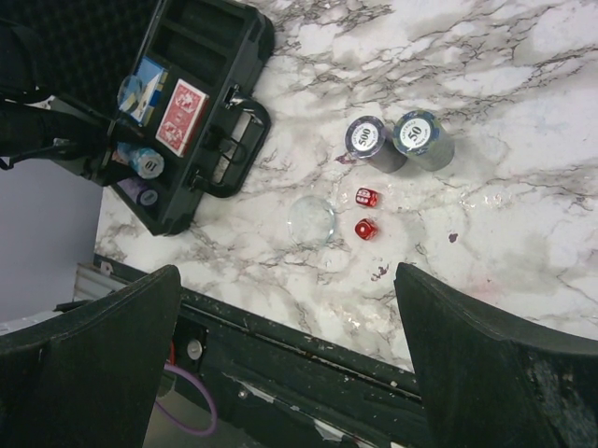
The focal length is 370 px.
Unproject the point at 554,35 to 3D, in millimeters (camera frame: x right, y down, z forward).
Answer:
(220, -166, 315)

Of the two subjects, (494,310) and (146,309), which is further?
(146,309)

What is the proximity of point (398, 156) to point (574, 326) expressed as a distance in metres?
0.21

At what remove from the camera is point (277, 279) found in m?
0.46

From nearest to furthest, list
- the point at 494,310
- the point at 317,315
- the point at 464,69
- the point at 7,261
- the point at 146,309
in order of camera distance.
1. the point at 494,310
2. the point at 146,309
3. the point at 464,69
4. the point at 317,315
5. the point at 7,261

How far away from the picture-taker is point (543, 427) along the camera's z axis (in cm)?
6.2

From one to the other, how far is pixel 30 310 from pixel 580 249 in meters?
0.85

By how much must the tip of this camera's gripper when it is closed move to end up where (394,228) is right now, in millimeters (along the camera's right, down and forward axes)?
(103, -18, 234)

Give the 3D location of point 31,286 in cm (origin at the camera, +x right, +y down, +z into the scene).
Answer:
(-51.0, 11.2, 68.2)

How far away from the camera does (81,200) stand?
2.358 ft

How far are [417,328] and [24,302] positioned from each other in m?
0.79

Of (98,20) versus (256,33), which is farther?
(98,20)

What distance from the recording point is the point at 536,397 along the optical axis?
59 millimetres

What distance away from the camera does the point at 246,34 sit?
44.6 cm

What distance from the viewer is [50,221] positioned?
685 millimetres

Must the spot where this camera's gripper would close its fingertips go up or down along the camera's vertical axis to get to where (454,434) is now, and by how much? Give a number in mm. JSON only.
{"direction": "down", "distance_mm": 34}

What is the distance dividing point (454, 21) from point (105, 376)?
1.367 feet

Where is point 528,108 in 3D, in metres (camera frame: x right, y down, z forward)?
(0.202, -0.105, 0.322)

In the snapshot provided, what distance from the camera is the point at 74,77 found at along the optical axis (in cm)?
57.5

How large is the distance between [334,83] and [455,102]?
144 millimetres

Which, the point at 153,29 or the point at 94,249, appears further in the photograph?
the point at 94,249

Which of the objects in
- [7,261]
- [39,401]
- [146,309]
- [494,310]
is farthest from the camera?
[7,261]

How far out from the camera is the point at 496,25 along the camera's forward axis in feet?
1.12

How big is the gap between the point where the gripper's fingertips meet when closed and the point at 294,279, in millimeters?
303

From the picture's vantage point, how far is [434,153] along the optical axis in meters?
0.32

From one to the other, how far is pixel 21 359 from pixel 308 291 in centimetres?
38.0

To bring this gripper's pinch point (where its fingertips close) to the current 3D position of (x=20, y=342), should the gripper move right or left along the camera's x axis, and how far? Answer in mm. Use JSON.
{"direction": "left", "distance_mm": 52}
